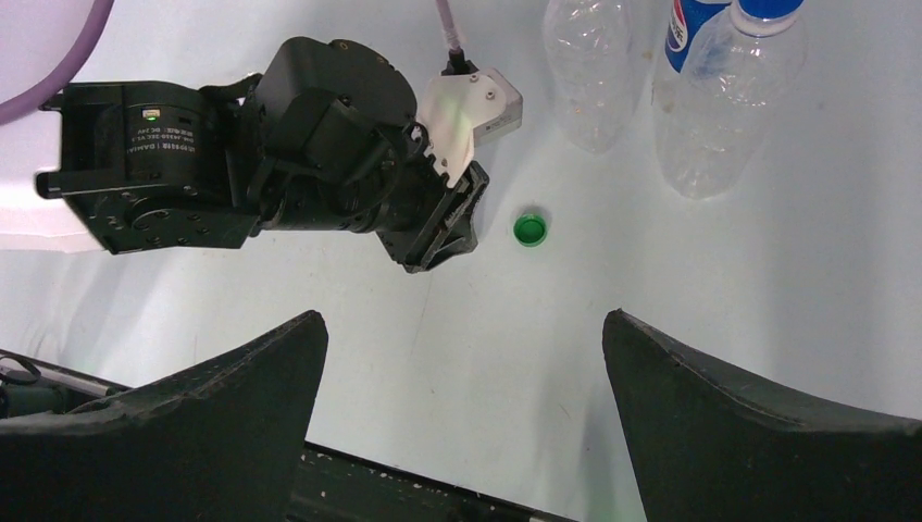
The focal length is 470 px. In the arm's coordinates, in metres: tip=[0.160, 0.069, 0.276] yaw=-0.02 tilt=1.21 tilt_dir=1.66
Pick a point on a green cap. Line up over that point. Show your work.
Green cap: at (530, 228)
Going straight down, the gripper lands at: (558, 375)
Offset right in the image ≈ -0.018 m
Offset up in the image ≈ 0.135 m
Image right, in the arm's axes = (cos(yaw), sin(yaw)) = (cos(-0.02), sin(-0.02)) = (1.000, -0.020)
Image up, in the arm's axes = (-sin(yaw), cos(yaw)) = (0.020, 1.000)
Move = offset right * image right + offset up * image up = -0.018 * (1.000, -0.020) + 0.135 * (0.020, 1.000) = (-0.015, 0.135) m
Goal = tip + move = (0.160, 0.069) + (-0.015, 0.135) = (0.145, 0.204) m
Distance to move = sqrt((-0.015)^2 + 0.135^2) = 0.136 m
Lined up before moving (within 0.02 m)? 0.136 >= 0.02, so no
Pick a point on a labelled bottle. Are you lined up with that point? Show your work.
Labelled bottle: at (747, 49)
Going straight down, the gripper lands at: (558, 375)
Offset right in the image ≈ 0.129 m
Offset up in the image ≈ 0.153 m
Image right, in the arm's axes = (cos(yaw), sin(yaw)) = (cos(-0.02), sin(-0.02)) = (1.000, -0.020)
Image up, in the arm's axes = (-sin(yaw), cos(yaw)) = (0.020, 1.000)
Move = offset right * image right + offset up * image up = 0.129 * (1.000, -0.020) + 0.153 * (0.020, 1.000) = (0.132, 0.150) m
Goal = tip + move = (0.160, 0.069) + (0.132, 0.150) = (0.292, 0.219) m
Distance to move = sqrt(0.132^2 + 0.150^2) = 0.200 m
Lined up (within 0.02 m)? 0.200 >= 0.02, so no
